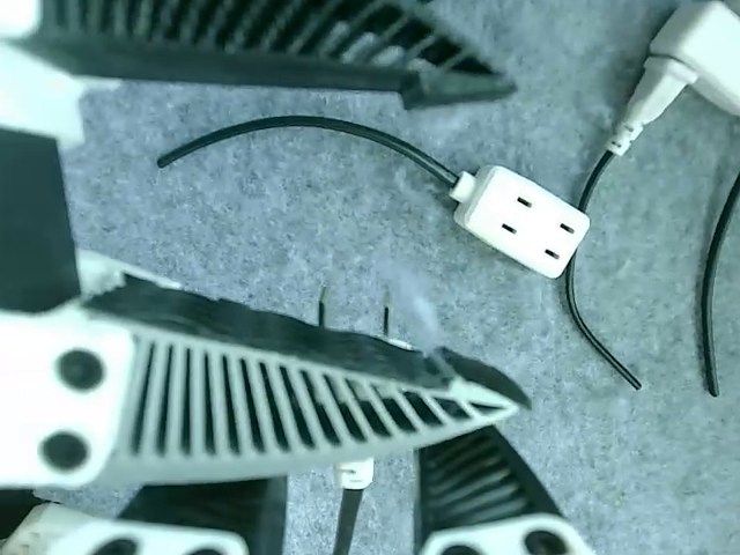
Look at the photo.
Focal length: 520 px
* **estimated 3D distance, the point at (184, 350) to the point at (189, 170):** 16.5 centimetres
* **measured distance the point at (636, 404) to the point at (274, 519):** 23.4 centimetres
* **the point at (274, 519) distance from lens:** 8.5 centimetres
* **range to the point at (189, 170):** 21.3 centimetres
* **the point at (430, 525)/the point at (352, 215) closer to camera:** the point at (430, 525)
